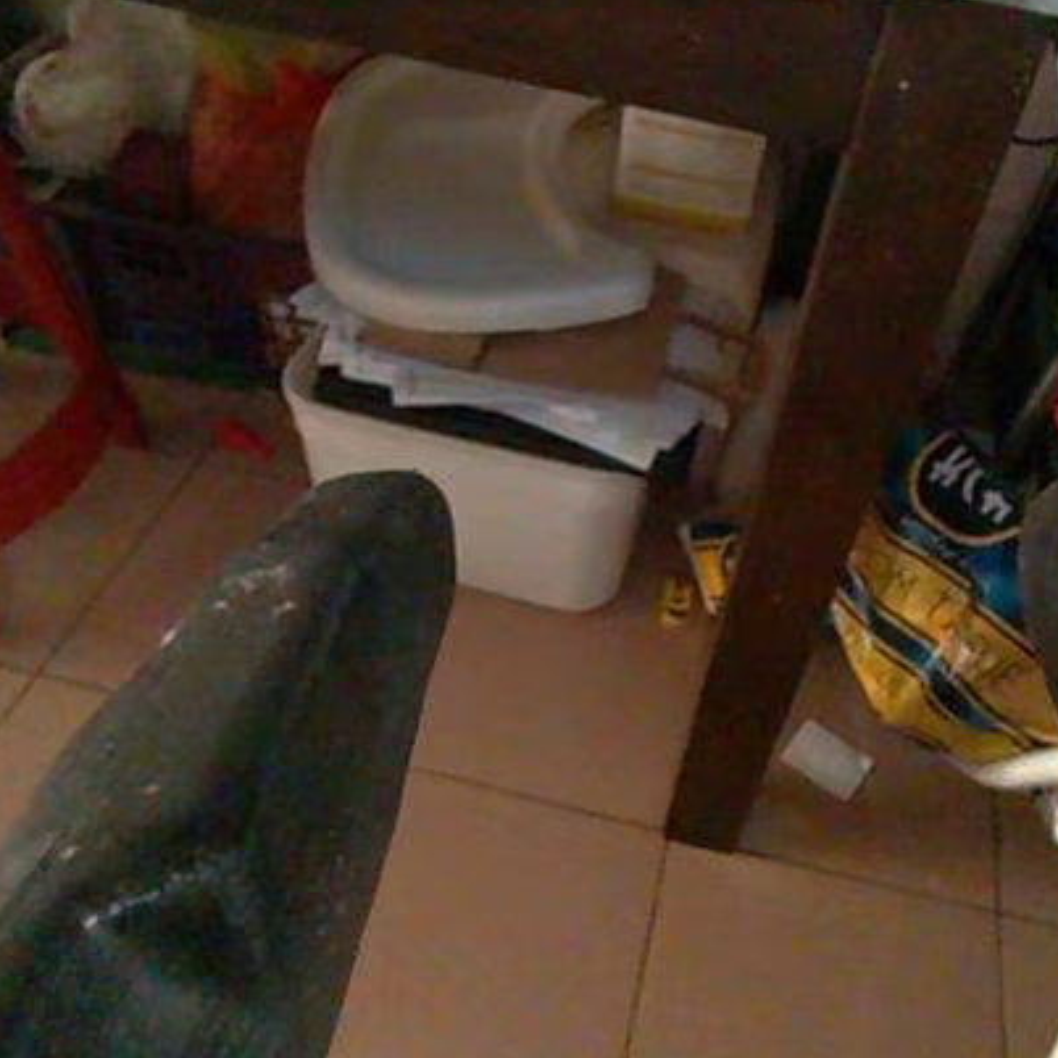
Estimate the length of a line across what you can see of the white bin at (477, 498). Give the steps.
Actual size ≈ 30.3 cm
Endpoints: (295, 420), (626, 562)
Apparent size = √((626 - 295)² + (562 - 420)²) = 360 px
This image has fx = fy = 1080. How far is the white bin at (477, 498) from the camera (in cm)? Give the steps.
Distance from the camera = focal length × actual size / apparent size = 1080 × 30.3 / 360 = 90.9 cm
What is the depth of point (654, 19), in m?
0.41
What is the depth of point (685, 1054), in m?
0.76
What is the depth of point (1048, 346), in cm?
99.6
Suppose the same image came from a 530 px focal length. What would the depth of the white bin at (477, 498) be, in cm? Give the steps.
Distance from the camera = focal length × actual size / apparent size = 530 × 30.3 / 360 = 44.6 cm
